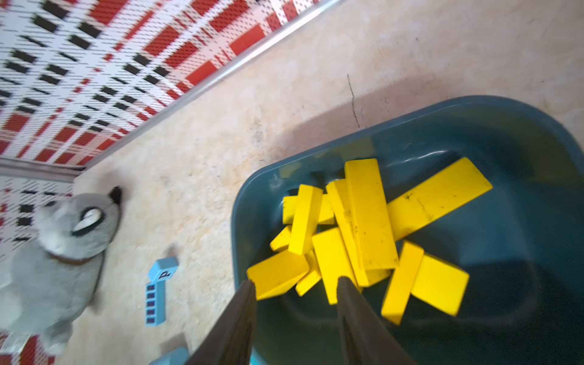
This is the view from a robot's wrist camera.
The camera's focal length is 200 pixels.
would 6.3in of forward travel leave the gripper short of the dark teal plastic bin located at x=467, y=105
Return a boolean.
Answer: False
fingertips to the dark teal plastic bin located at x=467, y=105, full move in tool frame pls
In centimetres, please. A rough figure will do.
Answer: Right: 11cm, up: 7cm, forward: 8cm.
